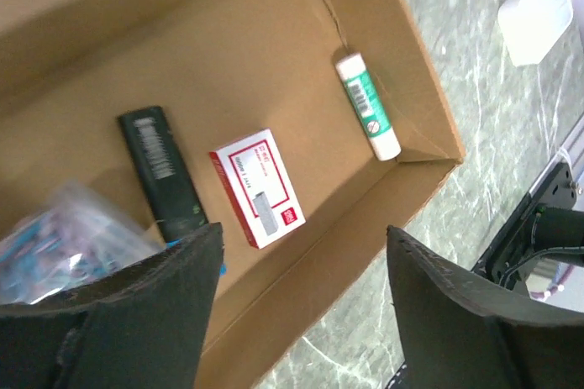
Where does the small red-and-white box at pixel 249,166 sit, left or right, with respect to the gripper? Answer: Left.
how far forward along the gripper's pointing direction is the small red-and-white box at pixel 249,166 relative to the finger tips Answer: 7.0 centimetres.
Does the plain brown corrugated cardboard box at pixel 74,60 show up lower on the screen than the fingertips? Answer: No.
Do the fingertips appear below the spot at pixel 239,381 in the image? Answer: No.
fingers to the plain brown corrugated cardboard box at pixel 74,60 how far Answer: 14.8 centimetres.
